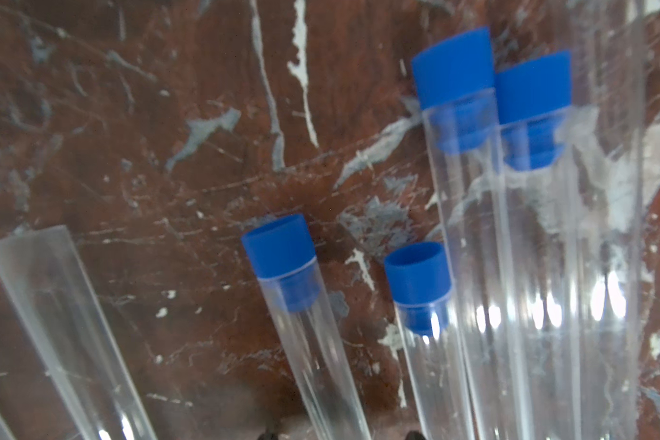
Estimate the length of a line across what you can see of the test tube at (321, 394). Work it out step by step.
Actual span ≈ 1.7 cm
Edges: (303, 401), (354, 383)
Span in the image = √((354 − 303)² + (401 − 383)²) = 54 px
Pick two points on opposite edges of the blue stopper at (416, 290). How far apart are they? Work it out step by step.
Actual span ≈ 1.4 cm
Edges: (393, 297), (450, 281)
Span in the image = √((450 − 393)² + (297 − 281)²) = 59 px
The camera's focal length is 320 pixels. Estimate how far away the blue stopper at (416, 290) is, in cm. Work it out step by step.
Distance = focal length × actual span / span in the image = 320 × 1.4 / 59 = 7.6 cm
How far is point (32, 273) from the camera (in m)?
0.084
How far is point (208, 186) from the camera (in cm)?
8.1
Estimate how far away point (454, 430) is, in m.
0.104
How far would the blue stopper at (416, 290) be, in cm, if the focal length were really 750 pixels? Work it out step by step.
Distance = focal length × actual span / span in the image = 750 × 1.4 / 59 = 17.8 cm
